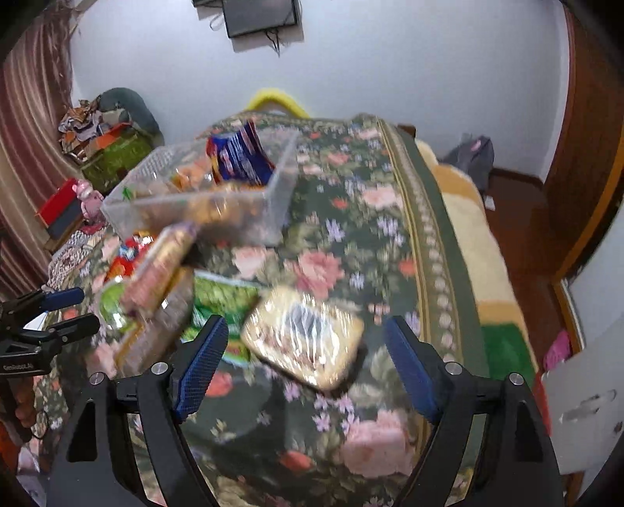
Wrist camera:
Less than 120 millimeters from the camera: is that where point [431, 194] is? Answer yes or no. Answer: no
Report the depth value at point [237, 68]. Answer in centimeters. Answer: approx. 106.5 centimeters
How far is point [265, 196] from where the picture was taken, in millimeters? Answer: approx. 204 millimeters
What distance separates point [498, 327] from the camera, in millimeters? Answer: approx. 169 millimeters
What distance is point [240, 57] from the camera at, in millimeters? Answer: approx. 1012 millimeters
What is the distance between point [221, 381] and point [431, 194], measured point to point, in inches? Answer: approx. 12.8 inches
